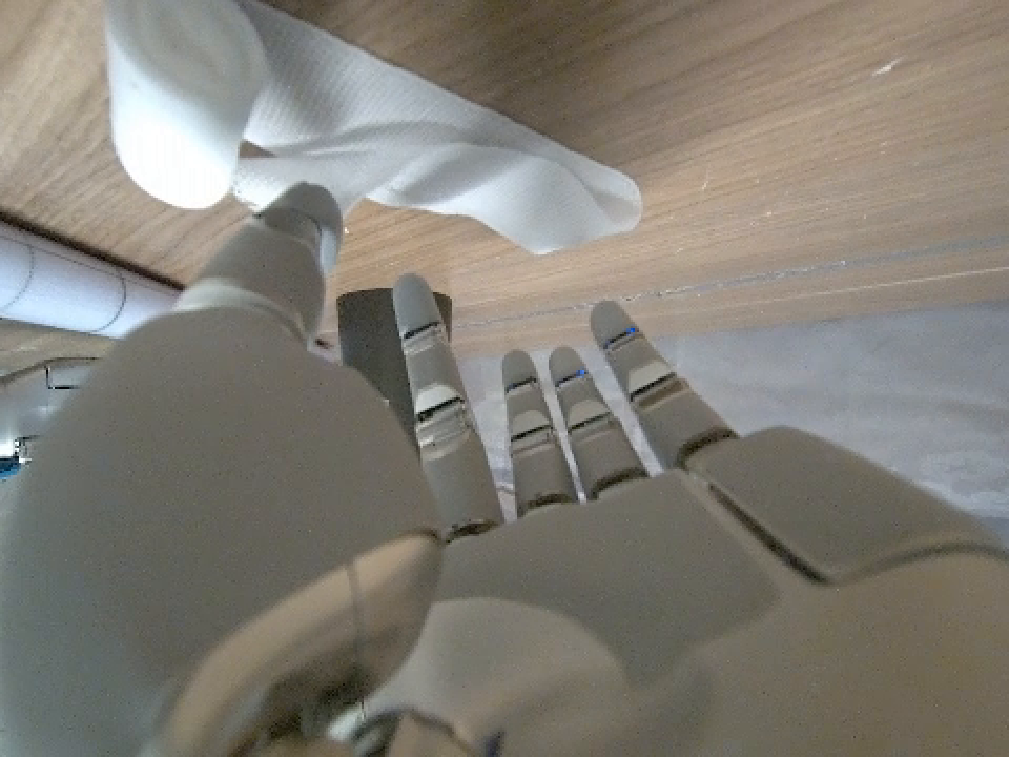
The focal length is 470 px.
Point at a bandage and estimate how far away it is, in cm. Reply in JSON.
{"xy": [320, 137], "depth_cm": 13.5}
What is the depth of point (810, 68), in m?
0.122
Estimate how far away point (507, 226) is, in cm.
19.0
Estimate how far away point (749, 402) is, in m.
0.556
